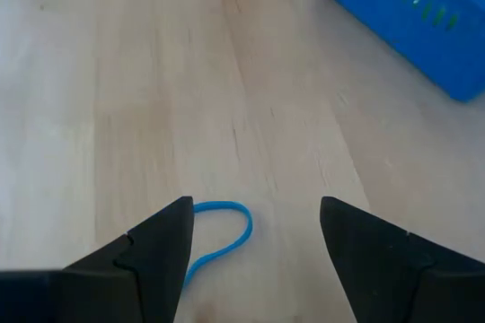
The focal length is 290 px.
- quick one: wrist camera frame, up or down for the fingers to point at the blue basket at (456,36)
- Up, in the camera frame.
- Which way should I jog the tool to line it up with the blue basket, left or right?
- I'd say right.
- Determine if the end effector, advanced 75 millimetres along its pointing direction, would still be short of the blue basket. Reply YES or NO.
- NO
